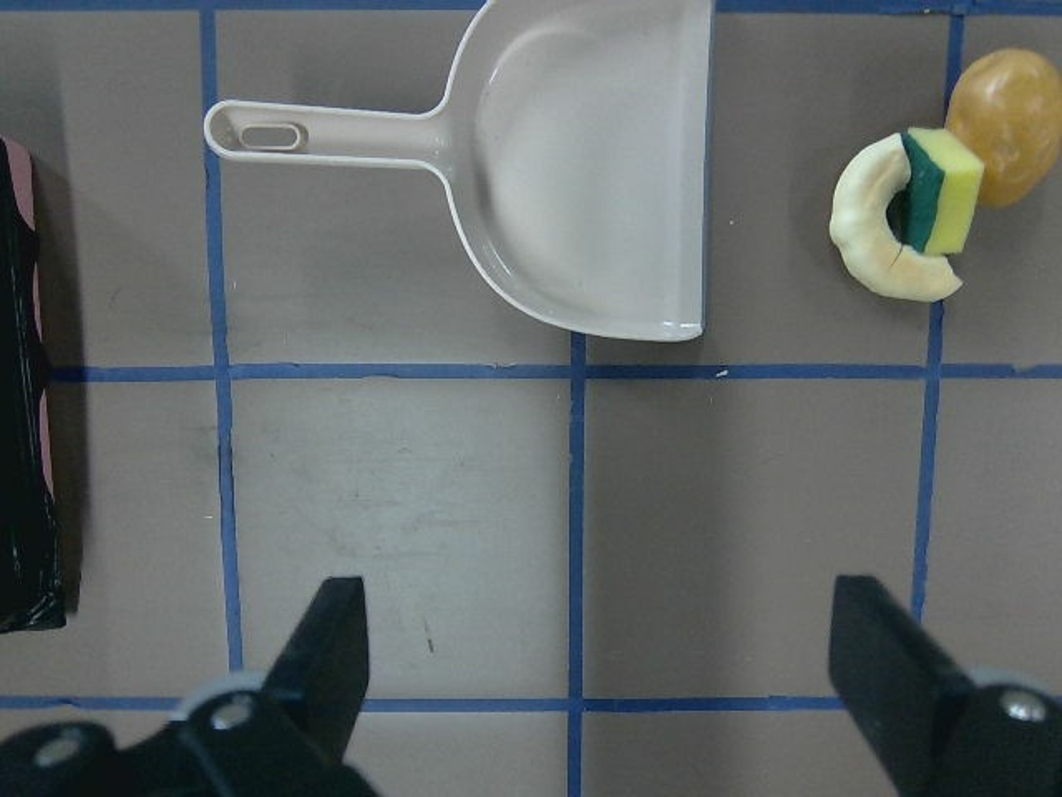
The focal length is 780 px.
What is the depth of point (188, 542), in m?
0.53
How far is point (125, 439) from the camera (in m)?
0.52
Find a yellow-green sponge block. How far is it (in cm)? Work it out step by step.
Location: (946, 170)
Opposite edges: (941, 253), (943, 129)
Size in the image = sqrt((943 - 941)**2 + (253 - 129)**2) = 124 px
Real size ~ 7.6 cm
Depth = focal length * real size / size in the image = 780 * 7.6 / 124 = 47.8 cm
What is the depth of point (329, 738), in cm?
8.3
